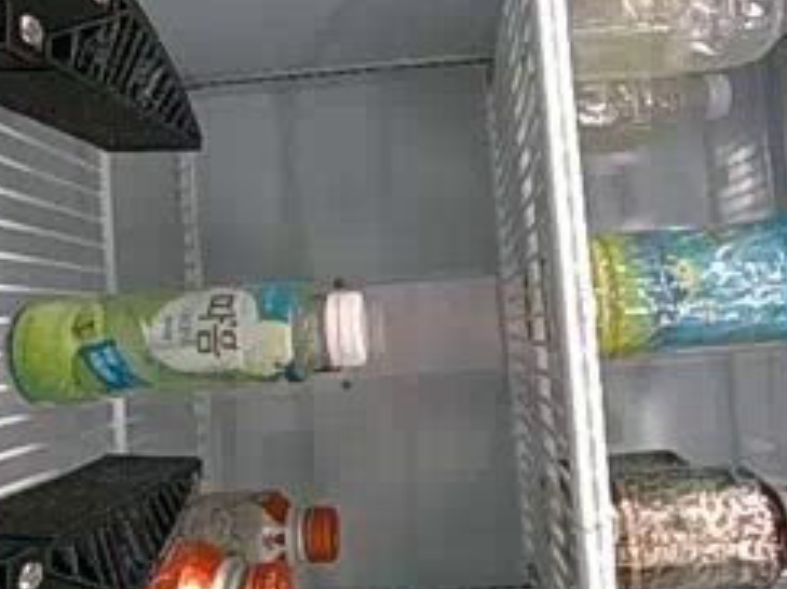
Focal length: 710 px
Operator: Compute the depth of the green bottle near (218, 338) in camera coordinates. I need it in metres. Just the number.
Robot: 0.35
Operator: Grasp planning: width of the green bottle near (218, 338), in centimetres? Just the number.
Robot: 5
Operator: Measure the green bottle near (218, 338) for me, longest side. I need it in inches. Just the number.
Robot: 7
